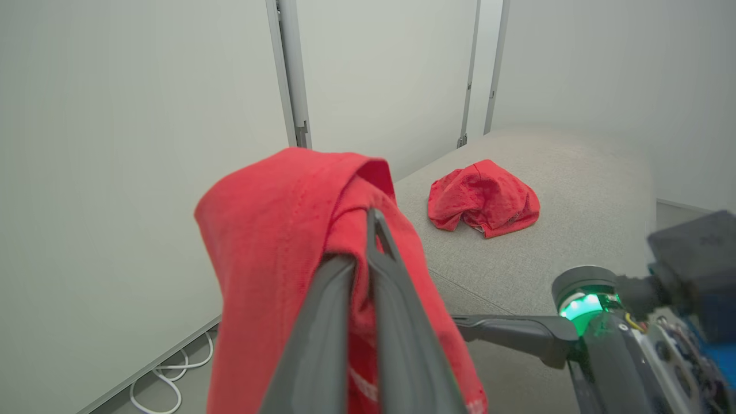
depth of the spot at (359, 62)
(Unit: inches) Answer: The spot at (359, 62) sits about 33.1 in away.
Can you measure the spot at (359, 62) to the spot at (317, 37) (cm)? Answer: Roughly 16.5 cm.
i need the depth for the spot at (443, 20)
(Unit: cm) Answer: Maybe 109.9 cm.
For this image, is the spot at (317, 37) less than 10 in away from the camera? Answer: no
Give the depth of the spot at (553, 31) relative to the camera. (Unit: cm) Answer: It's roughly 110.3 cm from the lens.
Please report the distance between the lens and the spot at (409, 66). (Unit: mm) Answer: Maybe 1027 mm.
